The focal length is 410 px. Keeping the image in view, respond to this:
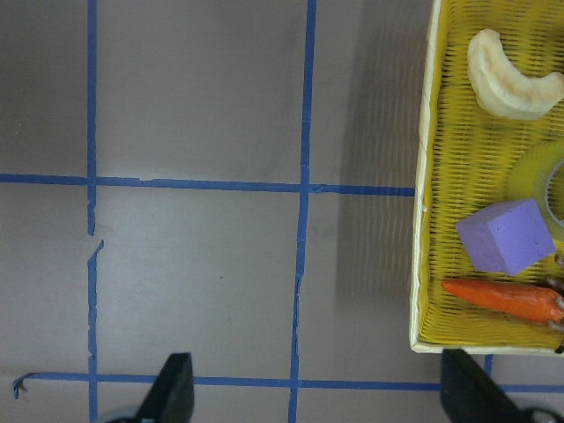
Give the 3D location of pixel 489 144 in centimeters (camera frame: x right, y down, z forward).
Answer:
(23.3, -7.8, 46.1)

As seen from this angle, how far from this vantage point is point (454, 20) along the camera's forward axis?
0.441 metres

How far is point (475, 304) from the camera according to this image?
47.3 cm

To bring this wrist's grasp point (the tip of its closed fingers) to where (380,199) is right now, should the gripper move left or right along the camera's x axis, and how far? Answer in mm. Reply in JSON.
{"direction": "right", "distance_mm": 99}

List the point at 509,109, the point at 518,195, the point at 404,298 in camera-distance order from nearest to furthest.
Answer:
the point at 509,109 → the point at 518,195 → the point at 404,298

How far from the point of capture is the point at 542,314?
1.451 ft

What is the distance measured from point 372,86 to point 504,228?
204 mm

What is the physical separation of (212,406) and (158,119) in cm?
34.5

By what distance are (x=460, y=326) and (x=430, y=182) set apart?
0.522 ft

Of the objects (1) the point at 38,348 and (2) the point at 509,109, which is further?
(1) the point at 38,348

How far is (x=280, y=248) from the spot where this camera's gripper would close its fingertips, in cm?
31.5

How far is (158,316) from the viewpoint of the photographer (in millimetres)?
481

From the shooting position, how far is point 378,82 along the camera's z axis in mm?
457

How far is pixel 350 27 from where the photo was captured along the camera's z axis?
450 mm

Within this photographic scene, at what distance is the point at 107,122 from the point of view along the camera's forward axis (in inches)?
18.01

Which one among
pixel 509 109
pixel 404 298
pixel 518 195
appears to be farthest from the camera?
pixel 404 298

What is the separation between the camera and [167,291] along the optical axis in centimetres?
47.8

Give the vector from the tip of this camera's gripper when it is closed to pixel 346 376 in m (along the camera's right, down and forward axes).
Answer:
(0.064, 0.139, 0.331)

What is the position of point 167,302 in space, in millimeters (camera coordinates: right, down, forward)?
(-135, 105, 479)

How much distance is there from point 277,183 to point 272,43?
15.4 cm

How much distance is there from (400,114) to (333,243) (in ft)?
0.542

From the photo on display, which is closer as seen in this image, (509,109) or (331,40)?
(509,109)

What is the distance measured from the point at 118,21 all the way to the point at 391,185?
13.92 inches

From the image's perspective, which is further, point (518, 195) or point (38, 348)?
point (38, 348)

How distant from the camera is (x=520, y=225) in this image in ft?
1.332

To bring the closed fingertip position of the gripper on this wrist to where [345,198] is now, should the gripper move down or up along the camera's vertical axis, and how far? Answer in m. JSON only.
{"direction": "up", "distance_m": 0.074}

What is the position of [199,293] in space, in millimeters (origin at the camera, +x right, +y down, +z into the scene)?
(-98, 95, 479)
